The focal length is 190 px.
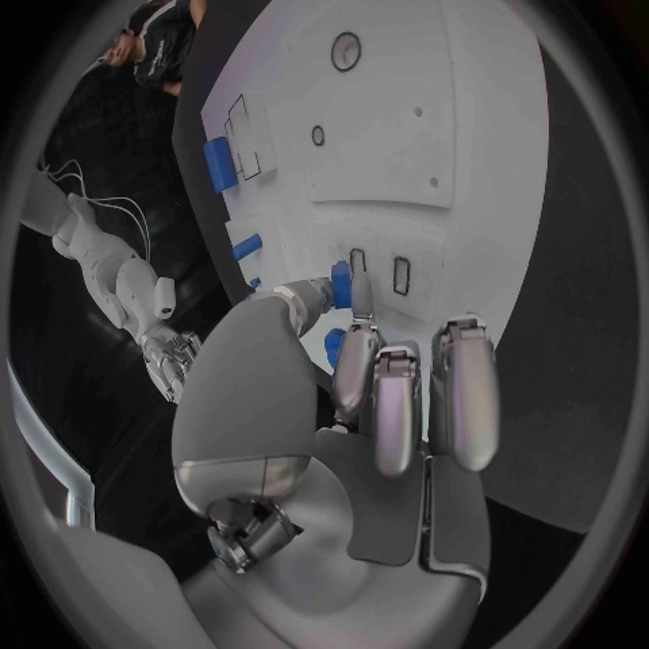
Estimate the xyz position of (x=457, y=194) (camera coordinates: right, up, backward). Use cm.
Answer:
(7.3, 5.9, -7.7)

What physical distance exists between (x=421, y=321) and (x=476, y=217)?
79mm

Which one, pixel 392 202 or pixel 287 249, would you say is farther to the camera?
pixel 287 249

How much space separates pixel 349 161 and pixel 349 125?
0.066 feet

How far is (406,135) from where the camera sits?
74 millimetres

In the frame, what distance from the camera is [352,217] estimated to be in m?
0.13

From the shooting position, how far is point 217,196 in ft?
0.92

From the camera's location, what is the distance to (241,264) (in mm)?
305

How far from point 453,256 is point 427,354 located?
0.257 ft

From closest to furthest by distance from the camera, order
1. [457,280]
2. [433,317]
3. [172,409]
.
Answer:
[457,280], [433,317], [172,409]

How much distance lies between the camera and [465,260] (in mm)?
92

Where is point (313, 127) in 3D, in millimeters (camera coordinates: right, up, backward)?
(-11, 117, -105)

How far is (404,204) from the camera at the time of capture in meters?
0.10

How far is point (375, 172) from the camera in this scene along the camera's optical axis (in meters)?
0.10

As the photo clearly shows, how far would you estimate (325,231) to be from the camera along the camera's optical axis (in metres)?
0.15

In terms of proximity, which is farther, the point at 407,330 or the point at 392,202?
the point at 407,330

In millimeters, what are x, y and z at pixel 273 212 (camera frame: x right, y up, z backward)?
(-64, 106, -195)

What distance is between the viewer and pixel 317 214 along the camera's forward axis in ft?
0.51

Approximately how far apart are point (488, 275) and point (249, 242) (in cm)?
24.2

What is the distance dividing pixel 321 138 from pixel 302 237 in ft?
0.29

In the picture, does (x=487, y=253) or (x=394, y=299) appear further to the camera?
(x=394, y=299)

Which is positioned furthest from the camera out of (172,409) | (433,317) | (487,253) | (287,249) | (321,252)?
(172,409)

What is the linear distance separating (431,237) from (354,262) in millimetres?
65
